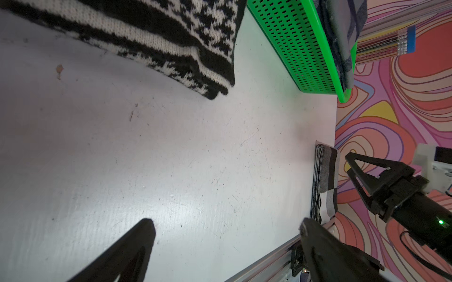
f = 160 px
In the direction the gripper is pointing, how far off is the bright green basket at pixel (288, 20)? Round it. 24 centimetres
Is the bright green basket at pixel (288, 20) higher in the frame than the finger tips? yes
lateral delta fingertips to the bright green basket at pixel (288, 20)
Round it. 10 centimetres right
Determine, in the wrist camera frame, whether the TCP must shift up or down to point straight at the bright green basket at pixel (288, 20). up
